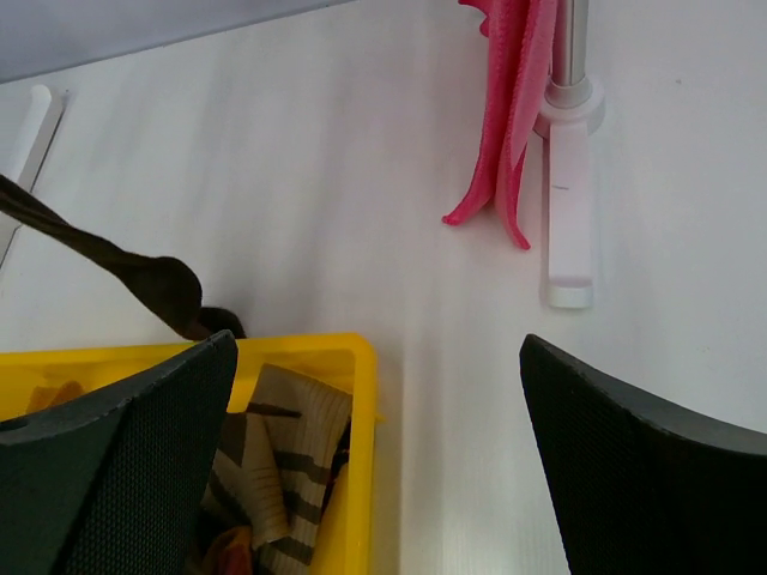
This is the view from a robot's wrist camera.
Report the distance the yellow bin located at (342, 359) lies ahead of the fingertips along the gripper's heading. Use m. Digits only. 0.086
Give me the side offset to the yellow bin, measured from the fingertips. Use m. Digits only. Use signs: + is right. -0.027
